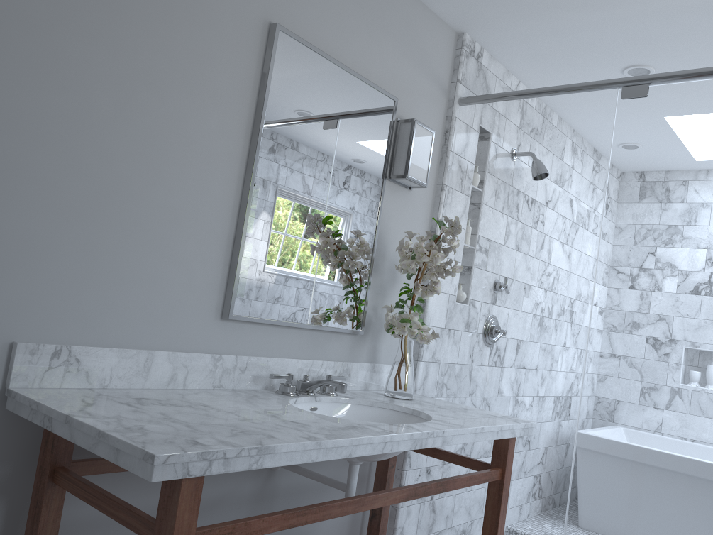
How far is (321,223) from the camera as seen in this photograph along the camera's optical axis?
2282 mm

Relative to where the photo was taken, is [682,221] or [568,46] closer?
[568,46]

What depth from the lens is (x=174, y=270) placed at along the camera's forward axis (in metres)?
1.85

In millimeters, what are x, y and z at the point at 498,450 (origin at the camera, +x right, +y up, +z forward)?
(517, -665, 2293)

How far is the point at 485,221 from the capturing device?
627 centimetres

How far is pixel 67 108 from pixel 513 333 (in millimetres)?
4821

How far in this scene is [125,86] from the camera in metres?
1.69

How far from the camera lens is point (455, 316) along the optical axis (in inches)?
225

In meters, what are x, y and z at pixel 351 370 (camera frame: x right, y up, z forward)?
(-0.02, -0.41, 2.48)

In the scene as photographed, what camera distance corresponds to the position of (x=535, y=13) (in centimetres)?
267

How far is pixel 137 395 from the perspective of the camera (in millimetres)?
1656

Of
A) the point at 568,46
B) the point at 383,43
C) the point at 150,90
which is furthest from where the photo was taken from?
the point at 568,46

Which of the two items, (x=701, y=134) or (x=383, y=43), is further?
(x=701, y=134)

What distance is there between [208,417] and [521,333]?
4.70 meters

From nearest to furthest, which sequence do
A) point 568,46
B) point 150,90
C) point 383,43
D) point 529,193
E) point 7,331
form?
point 7,331 < point 150,90 < point 383,43 < point 568,46 < point 529,193

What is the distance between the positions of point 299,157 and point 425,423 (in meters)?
0.98

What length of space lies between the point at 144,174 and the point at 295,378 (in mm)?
899

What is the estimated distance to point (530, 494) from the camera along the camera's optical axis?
542cm

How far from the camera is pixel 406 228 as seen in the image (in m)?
2.74

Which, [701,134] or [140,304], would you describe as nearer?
[140,304]

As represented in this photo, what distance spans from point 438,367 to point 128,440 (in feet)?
14.8

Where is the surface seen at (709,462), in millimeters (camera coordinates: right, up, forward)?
(2634, -1455, 4711)

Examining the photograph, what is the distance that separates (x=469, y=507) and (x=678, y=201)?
403cm
